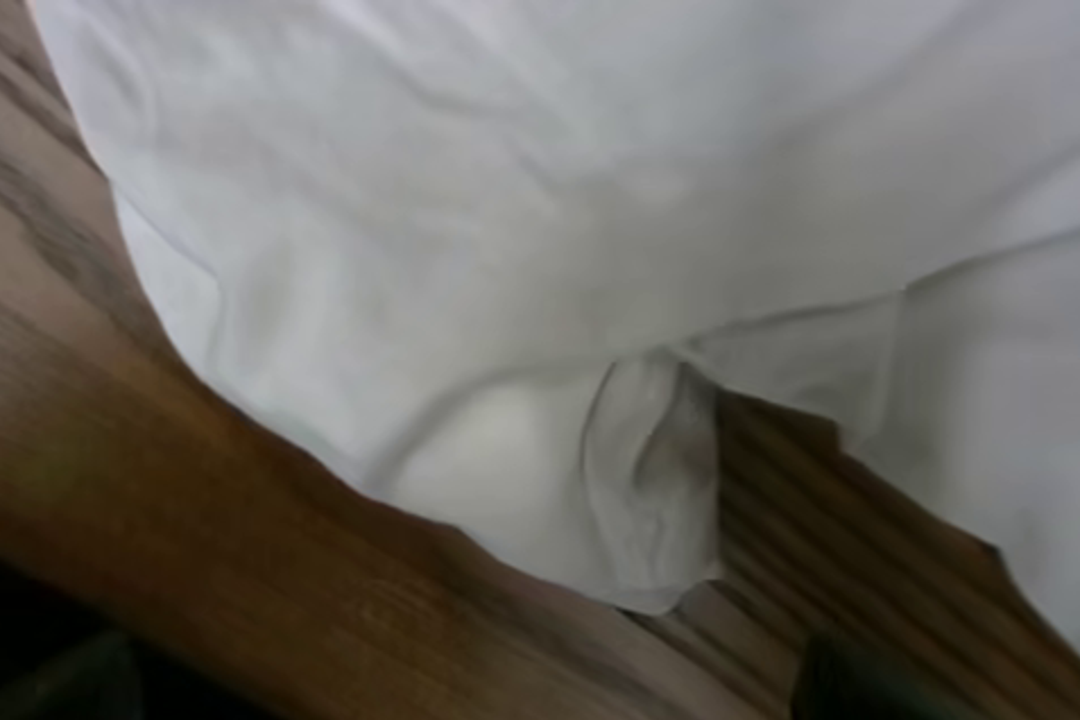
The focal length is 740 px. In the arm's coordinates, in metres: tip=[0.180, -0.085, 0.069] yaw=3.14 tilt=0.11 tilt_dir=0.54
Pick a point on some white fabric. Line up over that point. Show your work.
White fabric: pixel (494, 211)
Going straight down, the gripper lands at: (502, 378)
Error right in the image ≈ -0.003 m
Error up in the image ≈ 0.038 m
Image right, in the arm's axes = (cos(yaw), sin(yaw)) = (cos(3.14), sin(3.14)) = (-1.000, 0.002)
Image up, in the arm's axes = (-sin(yaw), cos(yaw)) = (-0.002, -1.000)
Move = error right · image right + error up · image up = -0.003 · (-1.000, 0.002) + 0.038 · (-0.002, -1.000) = (0.003, -0.038) m
New position = tip + move = (0.180, -0.085) + (0.003, -0.038) = (0.183, -0.123) m
Distance to move = √(0.003² + (-0.038)²) = 0.038 m
Lined up already (within 0.02 m)? 0.038 ≥ 0.02, so no
